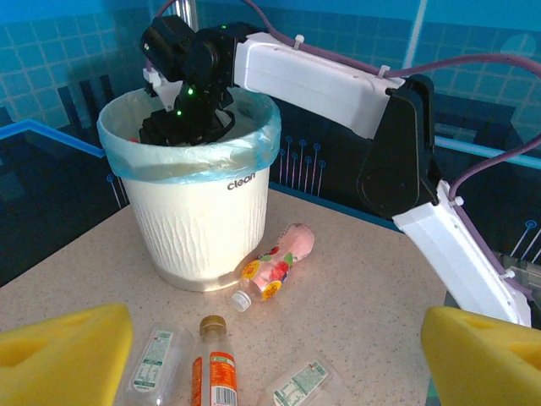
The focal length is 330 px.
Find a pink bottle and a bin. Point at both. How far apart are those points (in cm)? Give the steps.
Pink bottle: at (264, 277), depth: about 54.3 cm
Bin: at (198, 198), depth: about 44.5 cm
Gap across the image: about 15.5 cm
Depth gap = 54.3 - 44.5 = 9.8 cm
Straight-line distance = sqrt(gap across the image^2 + depth gap^2) = sqrt(15.5^2 + 9.8^2) = 18.3 cm
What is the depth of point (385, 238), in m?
0.708
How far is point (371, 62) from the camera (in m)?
0.616
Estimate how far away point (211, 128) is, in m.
0.466
